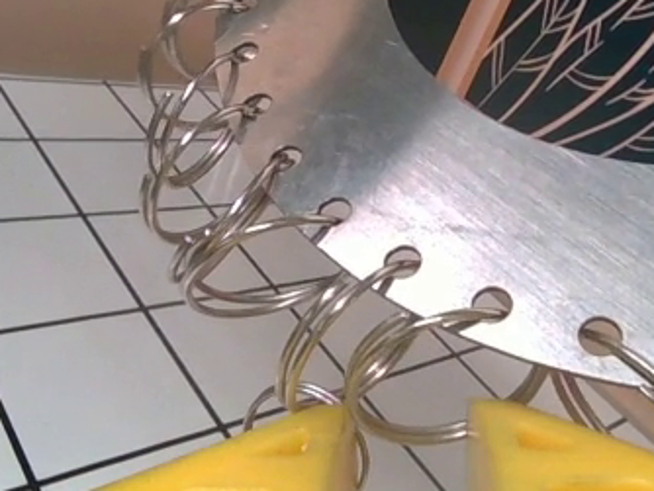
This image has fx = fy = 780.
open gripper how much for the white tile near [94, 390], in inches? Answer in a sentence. That'd be about 3.6 in.
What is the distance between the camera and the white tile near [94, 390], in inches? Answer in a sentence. I'd estimate 16.0 in.
